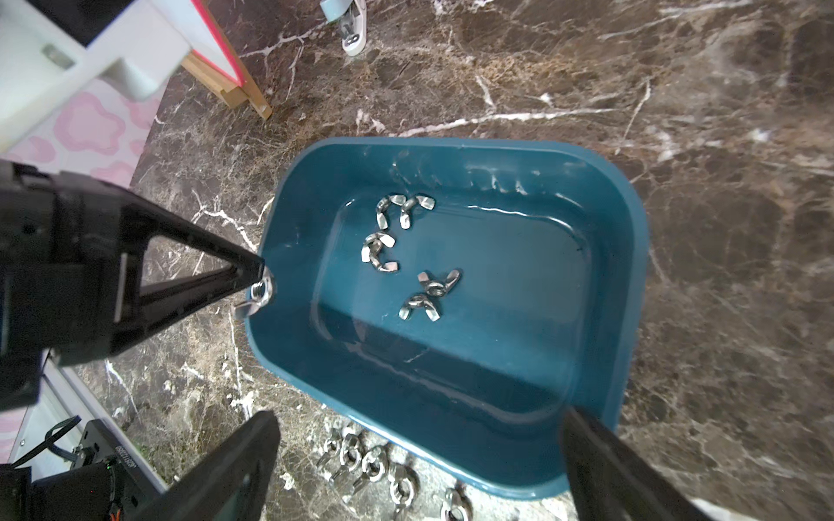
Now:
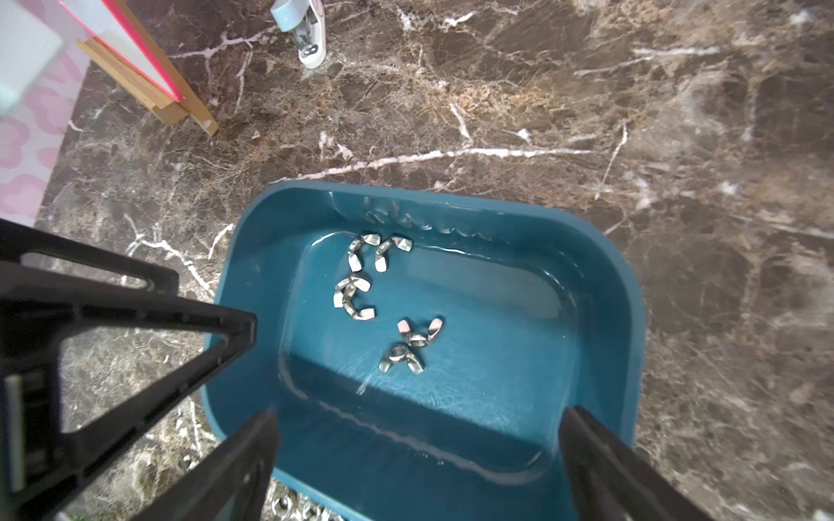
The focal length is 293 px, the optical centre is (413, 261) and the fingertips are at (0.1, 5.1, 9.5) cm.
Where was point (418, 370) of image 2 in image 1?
[435, 316]
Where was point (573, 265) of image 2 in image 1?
[586, 210]
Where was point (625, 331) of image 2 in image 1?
[627, 266]
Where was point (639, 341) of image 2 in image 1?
[640, 277]
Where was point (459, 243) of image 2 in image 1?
[480, 199]
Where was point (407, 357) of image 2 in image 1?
[424, 303]
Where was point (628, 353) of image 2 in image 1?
[628, 287]
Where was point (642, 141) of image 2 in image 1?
[666, 96]
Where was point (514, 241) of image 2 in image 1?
[530, 189]
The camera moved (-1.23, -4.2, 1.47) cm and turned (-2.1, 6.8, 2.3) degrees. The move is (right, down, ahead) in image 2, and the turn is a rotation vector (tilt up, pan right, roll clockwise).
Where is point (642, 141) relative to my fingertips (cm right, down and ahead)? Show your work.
Match in image 1: (666, 96)
Lens distortion: small
Without the rotation = (666, 96) rotated by (2.1, -6.8, -2.3) degrees = (609, 88)
Disparity in y = 88 - 141 = -53 px
Pixels from centre = 88 - 261 = -173 px
Depth = (focal length × move down - pixels from centre × move ahead) / disparity = (293 × (-4.2) - (-173) × 1.47) / (-53) = (-1230.6 - (-254.31)) / (-53) = -976.29 / (-53) = 18.4 cm
Right of the camera ≈ 14.5 cm
Down from the camera ≈ -7.0 cm
From the fingertips = (right, down, depth) - fingertips = (14.5, -7.0, 18.4) - (0.1, 5.1, 9.5) = (14.4, -12.1, 8.9) cm
Would the fingertips close on that exact spot? no
